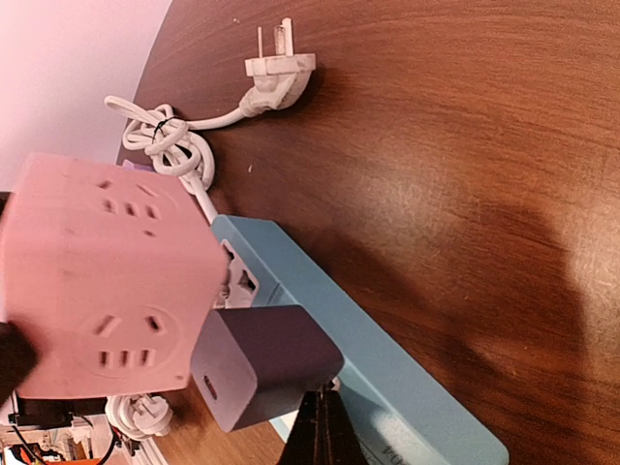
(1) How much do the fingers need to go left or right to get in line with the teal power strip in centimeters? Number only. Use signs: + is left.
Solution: -2.5
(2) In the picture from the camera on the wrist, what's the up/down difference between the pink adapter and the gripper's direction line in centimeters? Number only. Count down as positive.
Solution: -5.5
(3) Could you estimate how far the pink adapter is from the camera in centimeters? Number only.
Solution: 6.3
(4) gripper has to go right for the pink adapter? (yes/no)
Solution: no
